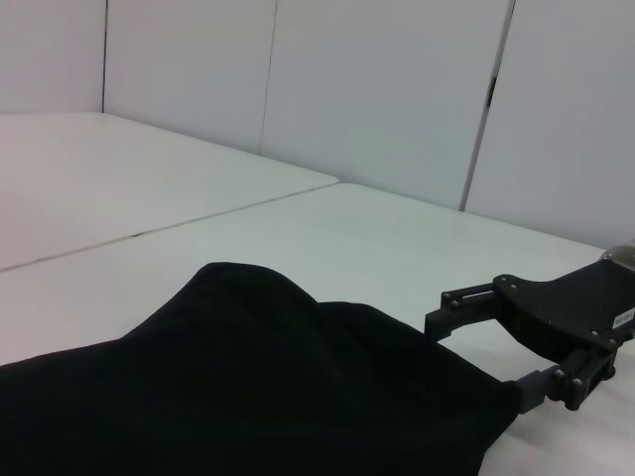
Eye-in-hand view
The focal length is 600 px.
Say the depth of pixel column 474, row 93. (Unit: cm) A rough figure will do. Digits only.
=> 90
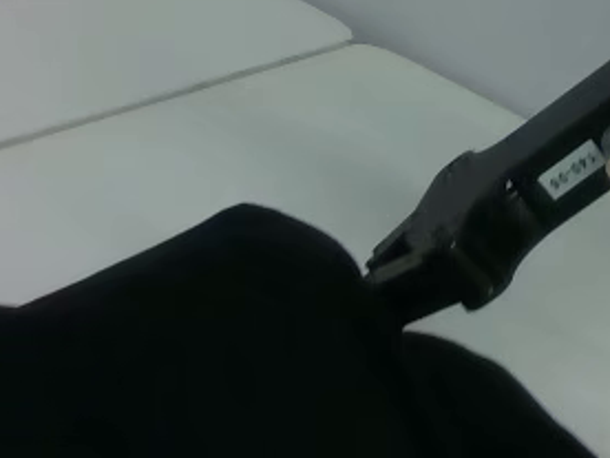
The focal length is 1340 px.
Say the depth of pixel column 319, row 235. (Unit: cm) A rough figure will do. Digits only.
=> 56
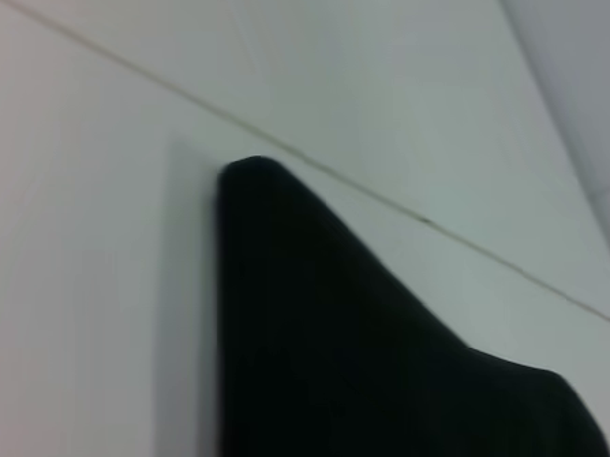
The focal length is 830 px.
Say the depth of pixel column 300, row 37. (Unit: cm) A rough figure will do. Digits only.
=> 55
